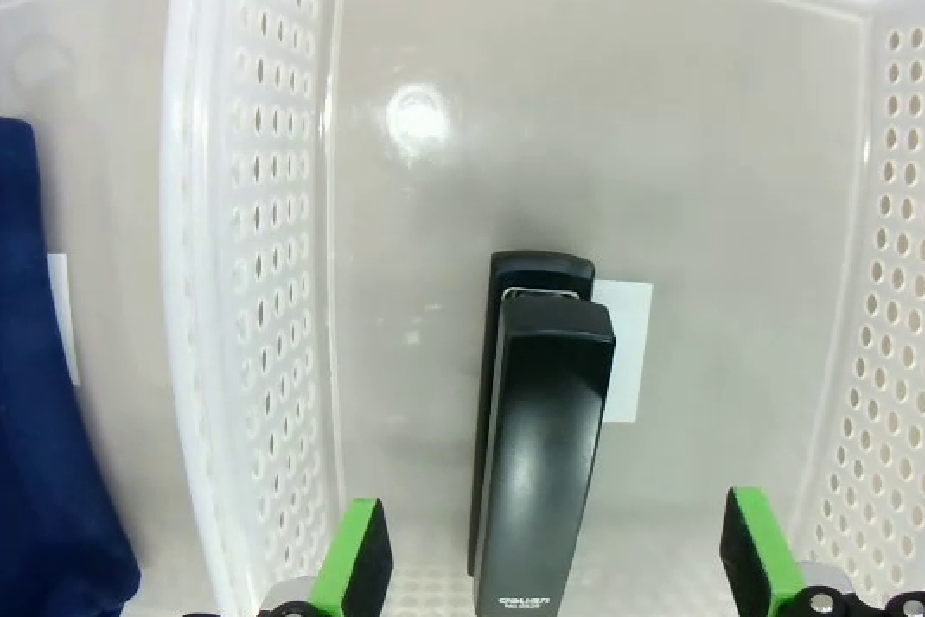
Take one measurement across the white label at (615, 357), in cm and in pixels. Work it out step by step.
True size ≈ 5.0 cm
Edges: (610, 422), (623, 281)
Size in pixels = √((623 − 610)² + (422 − 281)²) = 142 px
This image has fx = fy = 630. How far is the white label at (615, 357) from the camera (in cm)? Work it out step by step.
Depth = focal length × true size / size in pixels = 630 × 5.0 / 142 = 22.2 cm
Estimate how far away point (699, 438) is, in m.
0.22
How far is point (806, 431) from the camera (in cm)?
22.9
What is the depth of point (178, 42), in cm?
10.4
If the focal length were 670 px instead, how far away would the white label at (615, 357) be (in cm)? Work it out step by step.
Depth = focal length × true size / size in pixels = 670 × 5.0 / 142 = 23.6 cm
